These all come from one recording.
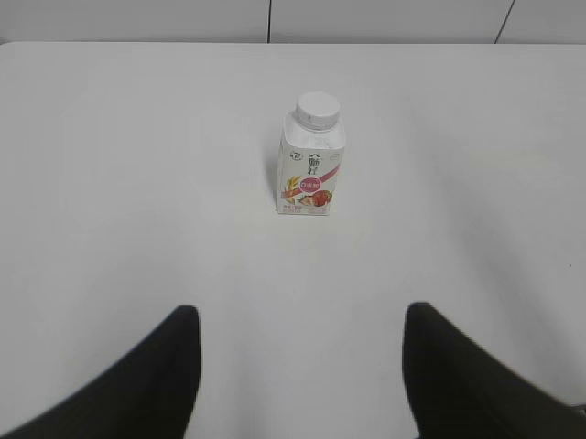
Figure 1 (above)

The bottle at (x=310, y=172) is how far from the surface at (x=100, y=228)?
Somewhere around 0.209 m.

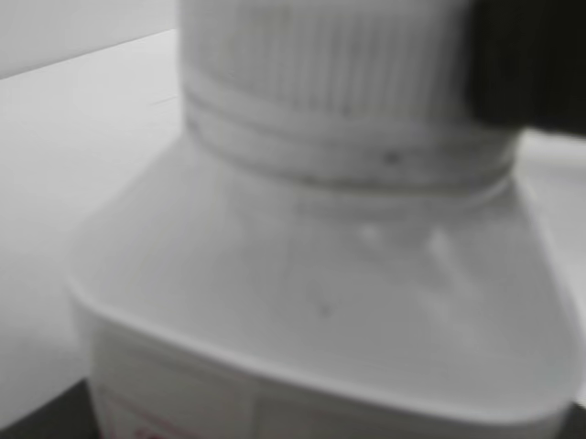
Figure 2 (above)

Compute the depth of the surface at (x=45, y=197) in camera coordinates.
I'd estimate 0.228 m.

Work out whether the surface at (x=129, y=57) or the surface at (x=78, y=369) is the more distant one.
I'd go with the surface at (x=129, y=57).

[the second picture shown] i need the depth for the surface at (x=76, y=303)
Close to 0.168 m.

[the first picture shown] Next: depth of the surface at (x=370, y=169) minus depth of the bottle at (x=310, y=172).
It's 0.105 m farther away.

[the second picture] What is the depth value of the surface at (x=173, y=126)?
Roughly 0.321 m from the viewpoint.

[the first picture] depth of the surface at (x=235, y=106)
Around 0.582 m.

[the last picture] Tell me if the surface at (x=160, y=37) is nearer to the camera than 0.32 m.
no

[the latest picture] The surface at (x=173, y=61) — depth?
0.471 m or so.

